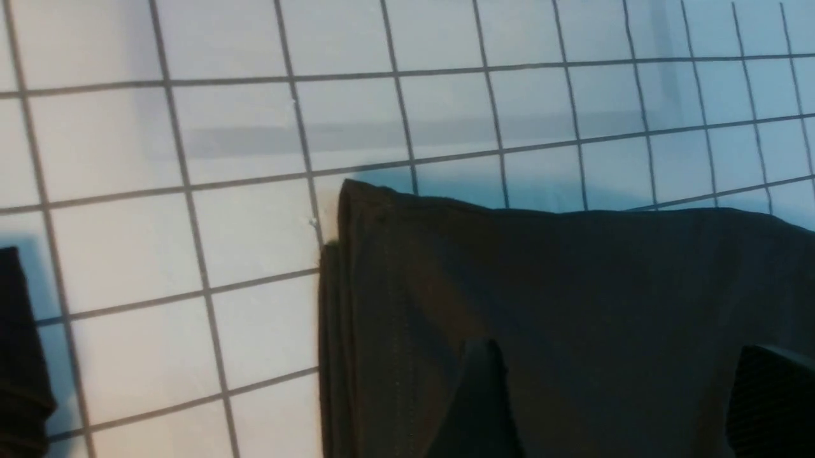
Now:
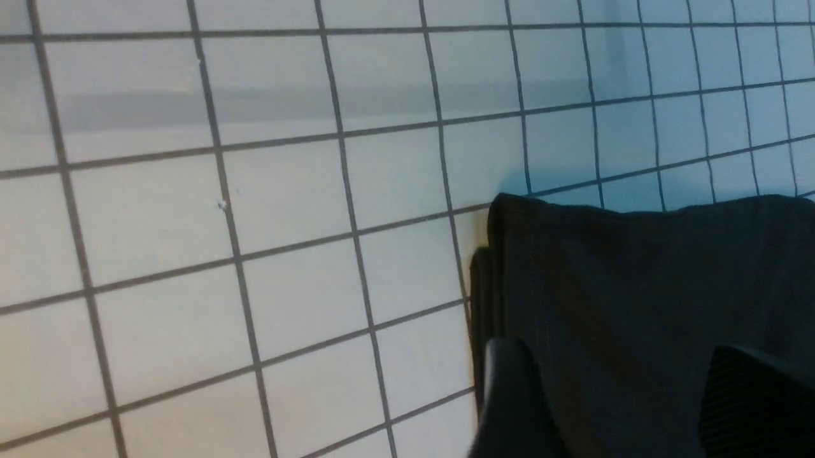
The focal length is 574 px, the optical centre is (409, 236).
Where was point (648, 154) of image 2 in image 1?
[704, 181]
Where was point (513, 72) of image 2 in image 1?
[569, 105]
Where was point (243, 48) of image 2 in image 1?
[331, 89]
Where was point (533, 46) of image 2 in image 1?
[588, 81]
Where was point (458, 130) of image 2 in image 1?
[517, 157]
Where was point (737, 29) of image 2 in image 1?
[793, 60]
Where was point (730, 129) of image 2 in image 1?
[789, 157]
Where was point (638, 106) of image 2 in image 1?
[692, 135]
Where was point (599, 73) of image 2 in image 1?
[652, 105]
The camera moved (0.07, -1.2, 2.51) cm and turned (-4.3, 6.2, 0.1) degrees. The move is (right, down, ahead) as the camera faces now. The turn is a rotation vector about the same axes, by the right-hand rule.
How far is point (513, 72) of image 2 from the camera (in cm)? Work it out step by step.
Same point in image 1: (569, 105)
Lens distortion: small
Without the rotation = (569, 105) rotated by (4.3, -6.2, -0.1) degrees = (506, 62)
Shift in y = 62 - 72 = -10 px
Pixels from centre = 62 - 236 = -174 px
Depth = (focal length · move down - pixels from centre · move ahead) / shift = (574 · (-1.2) - (-174) · 2.51) / (-10) = (-688.8 - (-436.74)) / (-10) = -252.06 / (-10) = 25.2 cm
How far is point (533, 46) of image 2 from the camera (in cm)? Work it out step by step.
Same point in image 1: (588, 81)
Lens distortion: small
Without the rotation = (588, 81) rotated by (4.3, -6.2, -0.1) degrees = (525, 38)
Shift in x = 525 - 533 = -8 px, too small to triangulate
Estimated depth ≈ 26.5 cm
